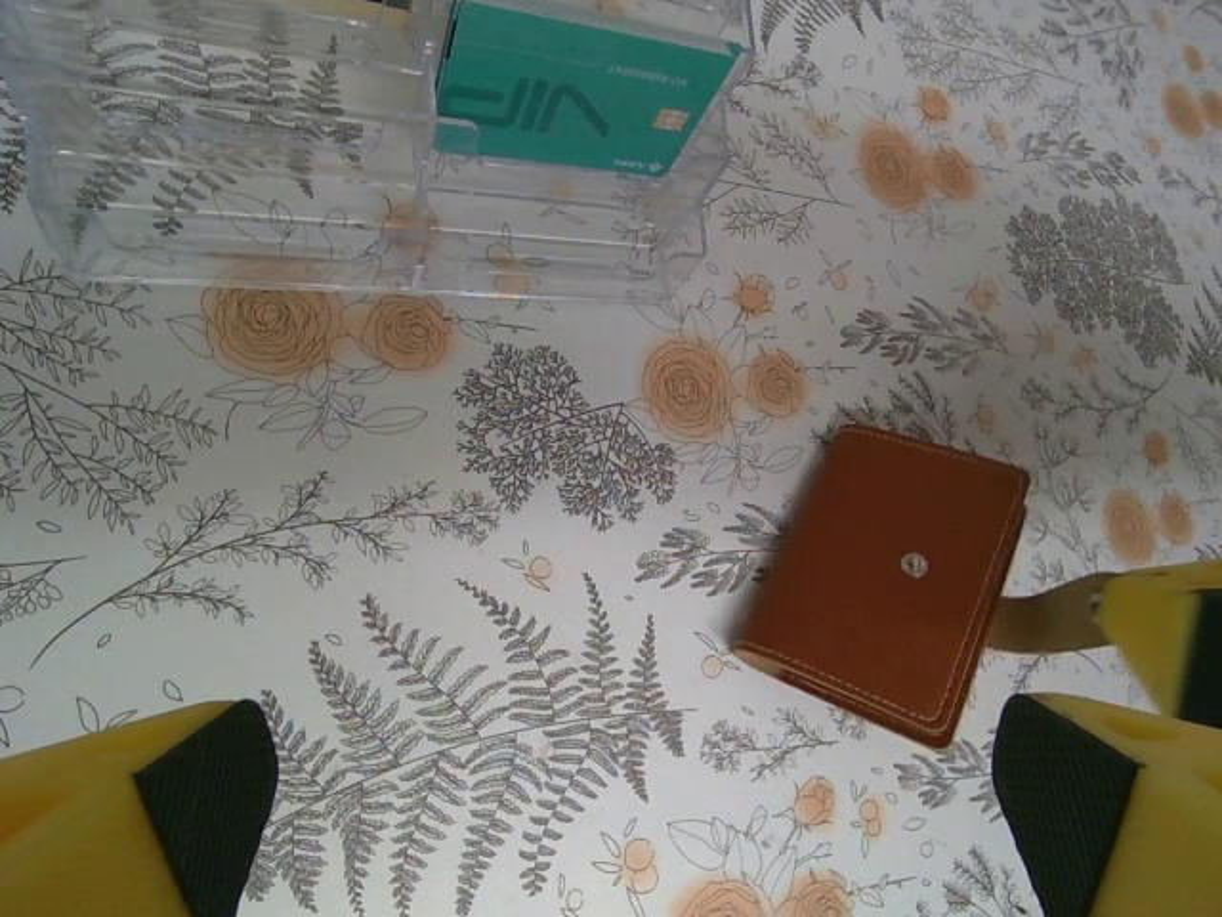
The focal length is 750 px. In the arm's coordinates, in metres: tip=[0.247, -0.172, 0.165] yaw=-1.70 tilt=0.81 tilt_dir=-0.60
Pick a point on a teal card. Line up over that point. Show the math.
Teal card: at (562, 86)
Where the gripper would land: (418, 684)
Offset right in the image ≈ 0.023 m
Offset up in the image ≈ 0.174 m
Image right, in the arm's axes = (cos(yaw), sin(yaw)) = (cos(-1.70), sin(-1.70)) = (-0.129, -0.992)
Image up, in the arm's axes = (-sin(yaw), cos(yaw)) = (0.992, -0.129)
Move = offset right · image right + offset up · image up = 0.023 · (-0.129, -0.992) + 0.174 · (0.992, -0.129) = (0.170, -0.045) m
Target = tip + move = (0.247, -0.172) + (0.170, -0.045) = (0.417, -0.217) m
Length of the move = √(0.170² + (-0.045)²) = 0.176 m
Lined up before moving (within 0.02 m)? 0.176 ≥ 0.02, so no
